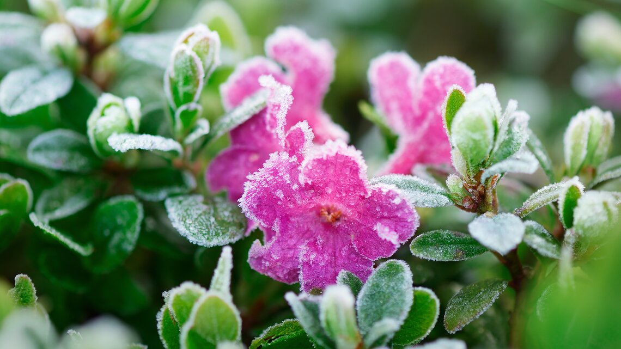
At full length, the flower bud seen at (476, 126) measures close to 0.012 m.
In this photo, of the magenta petal seen at (394, 87) and the flower bud seen at (476, 126), the more distant one is the magenta petal.
Edge to edge, the flower bud seen at (476, 126) spans 0.006 m.
The breadth of the magenta petal seen at (394, 87) is about 0.008 m.
The flower petal seen at (384, 224) has a depth from the camera of 0.125 m.
The depth at the frosted leaf seen at (416, 190) is 0.126 m.
The unopened bud seen at (111, 121) sits 0.136 m from the camera.
